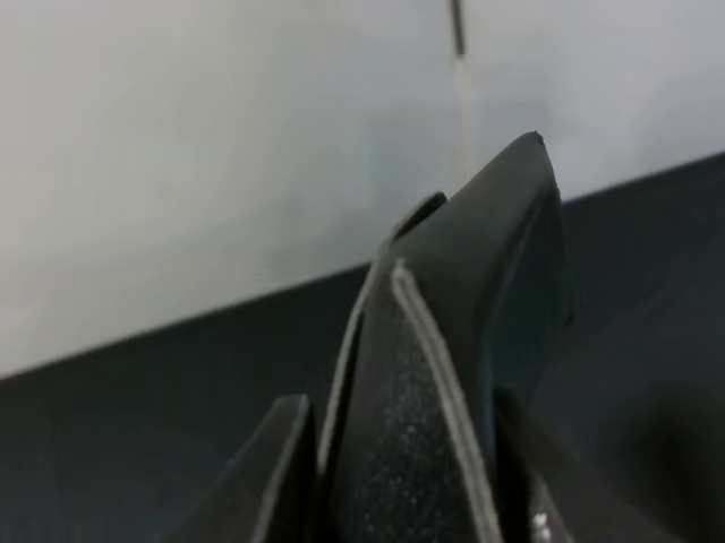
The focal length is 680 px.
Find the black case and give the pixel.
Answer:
[476, 284]

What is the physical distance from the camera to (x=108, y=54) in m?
0.345

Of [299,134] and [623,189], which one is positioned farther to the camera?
[623,189]

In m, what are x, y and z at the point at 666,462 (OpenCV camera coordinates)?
(0.163, 0.102, 0.380)

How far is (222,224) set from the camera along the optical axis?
1.377ft

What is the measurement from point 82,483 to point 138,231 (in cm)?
15.9

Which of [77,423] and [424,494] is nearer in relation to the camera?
[424,494]

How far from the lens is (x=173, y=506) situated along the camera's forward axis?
15.96 inches

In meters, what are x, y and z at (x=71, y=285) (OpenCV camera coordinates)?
(-0.181, 0.006, 0.422)

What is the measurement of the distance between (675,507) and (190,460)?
0.276 metres

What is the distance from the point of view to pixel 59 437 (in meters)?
0.443

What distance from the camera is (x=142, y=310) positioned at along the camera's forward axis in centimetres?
45.3

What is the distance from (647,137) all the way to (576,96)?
0.067 m

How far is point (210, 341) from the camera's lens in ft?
1.533

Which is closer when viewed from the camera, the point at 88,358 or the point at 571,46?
the point at 571,46

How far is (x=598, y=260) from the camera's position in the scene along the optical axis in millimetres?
457

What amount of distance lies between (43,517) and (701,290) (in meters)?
0.425

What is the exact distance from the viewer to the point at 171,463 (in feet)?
1.382
